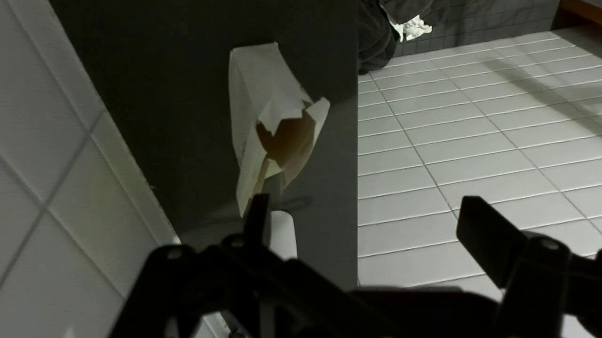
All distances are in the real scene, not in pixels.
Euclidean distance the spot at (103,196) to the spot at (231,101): 5 in
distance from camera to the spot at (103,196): 10 in
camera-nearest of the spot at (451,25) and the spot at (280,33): The spot at (280,33)
